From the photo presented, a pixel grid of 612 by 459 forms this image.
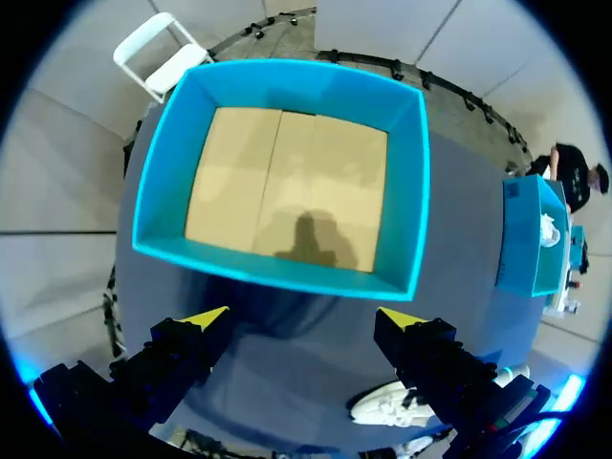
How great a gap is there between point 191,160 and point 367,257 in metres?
0.37

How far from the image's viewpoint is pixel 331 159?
1.122ft

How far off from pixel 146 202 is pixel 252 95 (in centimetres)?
25.5

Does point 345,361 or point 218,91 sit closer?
point 218,91

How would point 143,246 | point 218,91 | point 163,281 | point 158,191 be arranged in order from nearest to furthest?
point 143,246 < point 158,191 < point 218,91 < point 163,281

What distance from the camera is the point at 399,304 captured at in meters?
0.35

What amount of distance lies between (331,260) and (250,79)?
34.0 cm

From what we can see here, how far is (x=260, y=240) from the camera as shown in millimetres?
342

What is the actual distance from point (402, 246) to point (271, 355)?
31.5 centimetres

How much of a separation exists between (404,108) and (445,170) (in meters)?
0.19

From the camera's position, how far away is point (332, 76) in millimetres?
227

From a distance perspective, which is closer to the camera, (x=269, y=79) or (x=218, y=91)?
(x=269, y=79)

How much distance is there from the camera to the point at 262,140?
339 millimetres

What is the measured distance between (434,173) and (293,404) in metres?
0.61

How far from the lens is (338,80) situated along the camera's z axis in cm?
23.3

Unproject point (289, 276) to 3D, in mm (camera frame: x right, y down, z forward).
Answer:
(-17, 49, 229)

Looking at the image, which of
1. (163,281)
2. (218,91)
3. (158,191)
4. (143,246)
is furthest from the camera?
(163,281)

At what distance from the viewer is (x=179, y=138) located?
257 mm

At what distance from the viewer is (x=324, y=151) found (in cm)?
34.1

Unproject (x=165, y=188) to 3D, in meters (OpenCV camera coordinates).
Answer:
(-0.218, -0.071, 0.259)

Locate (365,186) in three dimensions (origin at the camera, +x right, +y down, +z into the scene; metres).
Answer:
(0.110, -0.084, 0.344)

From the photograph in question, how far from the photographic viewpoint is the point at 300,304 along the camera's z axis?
1.142 ft
